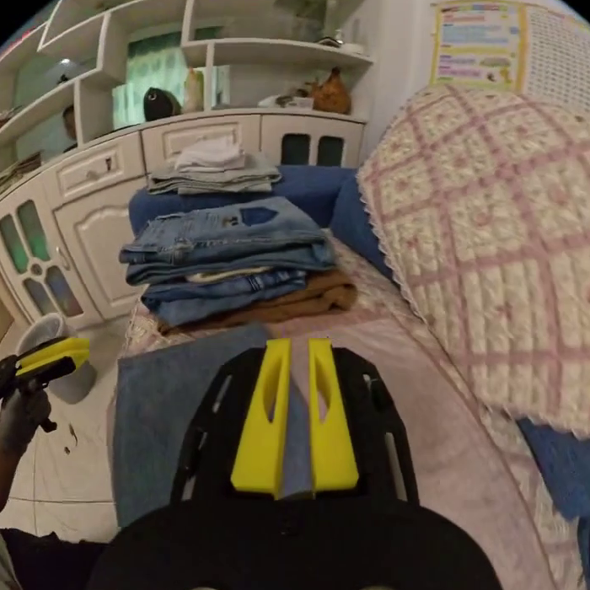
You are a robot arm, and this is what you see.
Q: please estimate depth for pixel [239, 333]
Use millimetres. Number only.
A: 587
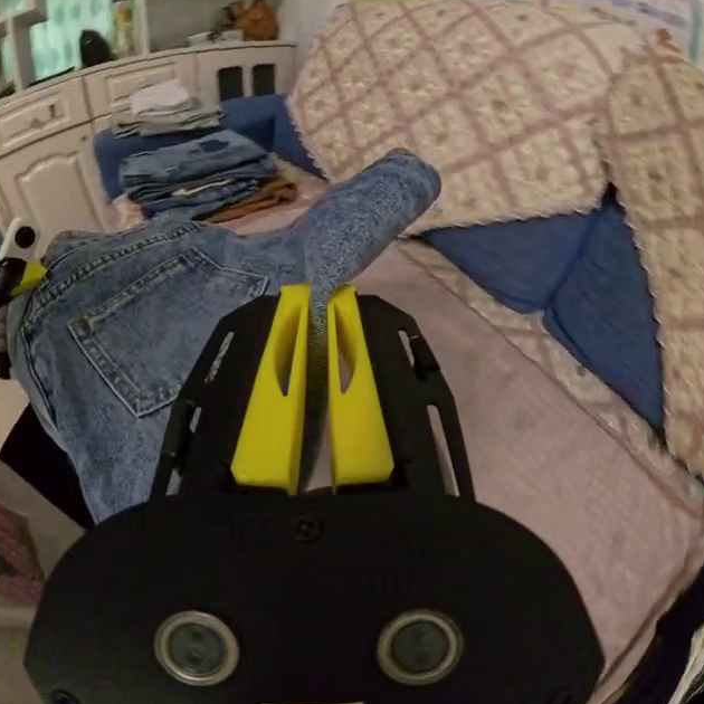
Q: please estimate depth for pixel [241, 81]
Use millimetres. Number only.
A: 1446
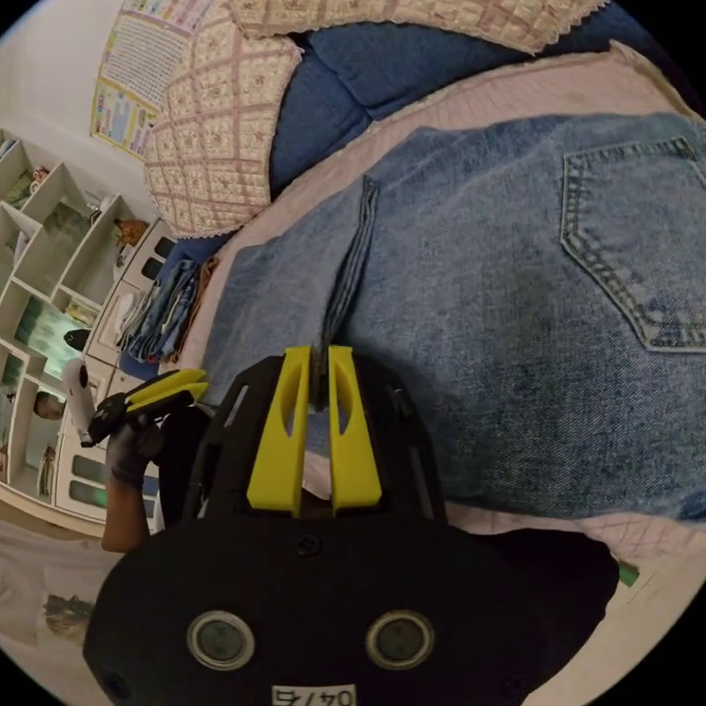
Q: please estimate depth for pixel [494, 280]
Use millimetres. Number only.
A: 216
